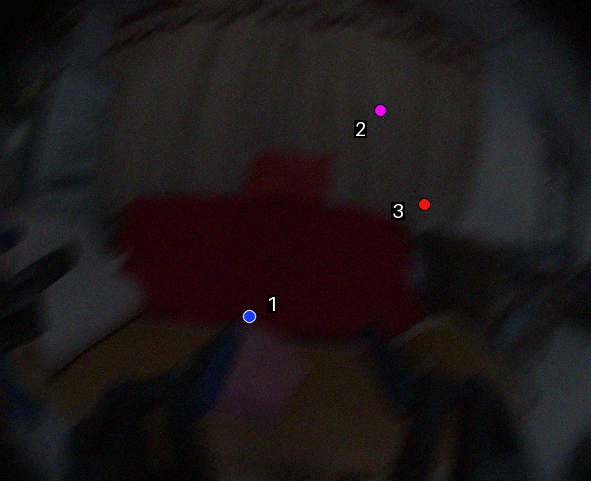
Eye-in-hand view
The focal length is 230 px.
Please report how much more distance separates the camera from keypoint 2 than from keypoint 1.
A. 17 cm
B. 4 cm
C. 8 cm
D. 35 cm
A

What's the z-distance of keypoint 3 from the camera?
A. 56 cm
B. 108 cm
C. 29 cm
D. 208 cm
B

